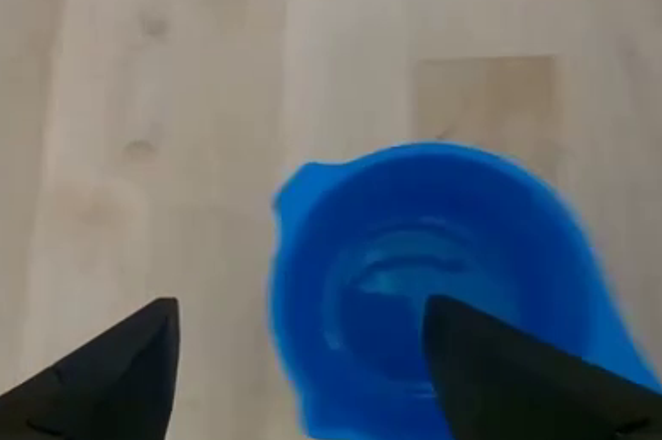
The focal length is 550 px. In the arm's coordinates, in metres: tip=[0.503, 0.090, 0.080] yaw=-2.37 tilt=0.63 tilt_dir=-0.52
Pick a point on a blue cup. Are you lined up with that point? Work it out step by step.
Blue cup: at (422, 220)
Going straight down, the gripper lands at: (330, 342)
Offset right in the picture: about 0.029 m
Offset up in the picture: about 0.037 m
Picture right, in the arm's axes = (cos(yaw), sin(yaw)) = (cos(-2.37), sin(-2.37)) = (-0.717, -0.697)
Picture up, in the arm's axes = (-sin(yaw), cos(yaw)) = (0.697, -0.717)
Move = offset right * picture right + offset up * picture up = 0.029 * (-0.717, -0.697) + 0.037 * (0.697, -0.717) = (0.005, -0.047) m
Target = tip + move = (0.503, 0.090) + (0.005, -0.047) = (0.508, 0.043) m
Length of the move = sqrt(0.005^2 + (-0.047)^2) = 0.047 m
Lined up (within 0.02 m)? 0.047 >= 0.02, so no
